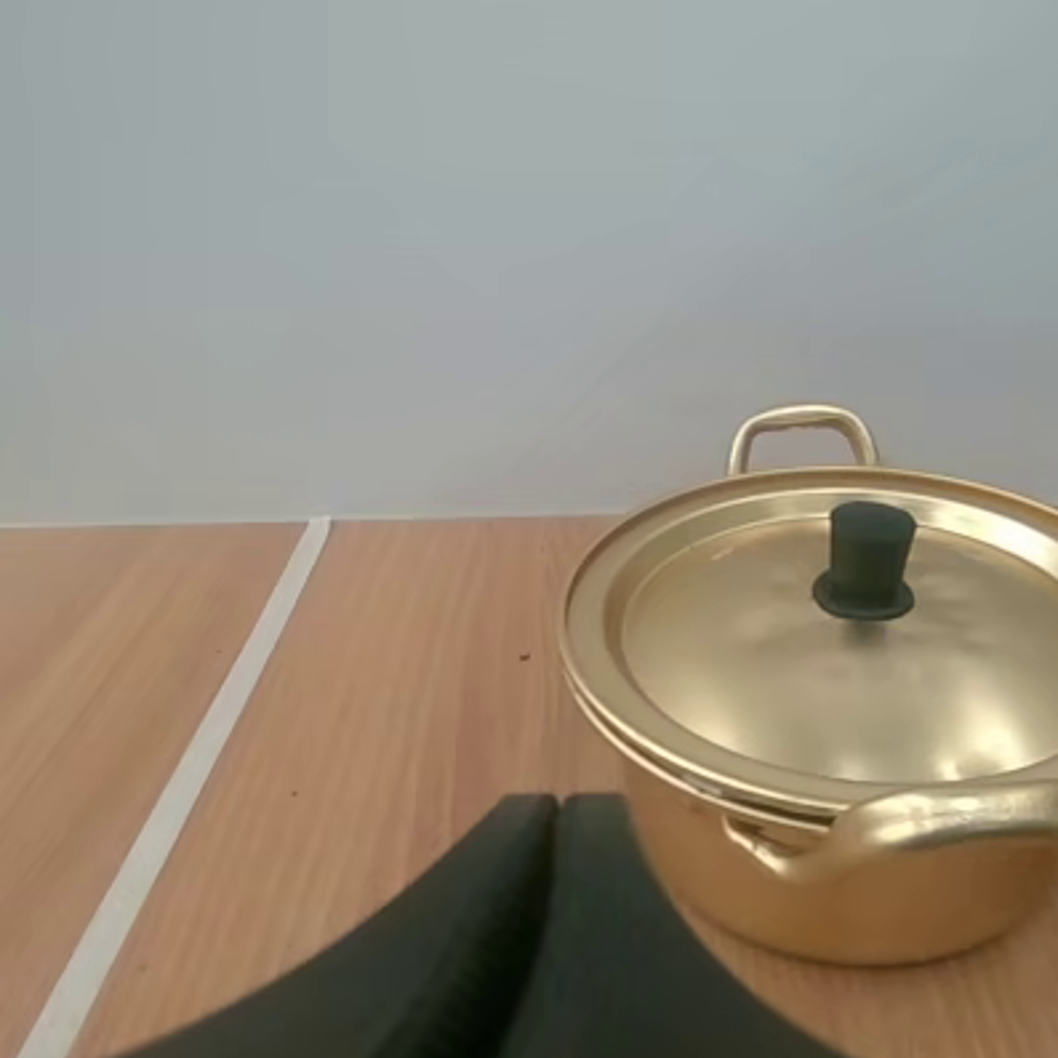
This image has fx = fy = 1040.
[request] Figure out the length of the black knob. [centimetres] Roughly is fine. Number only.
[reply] 3
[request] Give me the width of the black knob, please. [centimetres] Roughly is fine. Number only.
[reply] 2
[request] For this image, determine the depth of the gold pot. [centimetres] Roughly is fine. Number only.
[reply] 25
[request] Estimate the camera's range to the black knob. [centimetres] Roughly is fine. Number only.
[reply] 27
